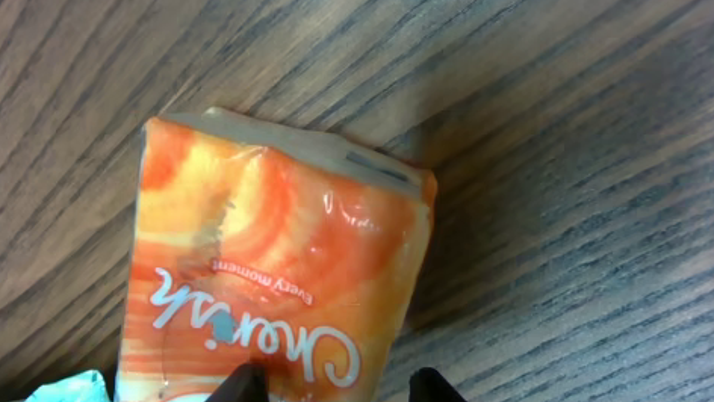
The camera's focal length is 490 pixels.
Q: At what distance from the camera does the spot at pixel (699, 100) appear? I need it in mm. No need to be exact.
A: 89 mm.
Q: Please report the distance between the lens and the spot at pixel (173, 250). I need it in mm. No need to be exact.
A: 85 mm.
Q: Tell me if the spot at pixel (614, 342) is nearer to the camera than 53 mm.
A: No.
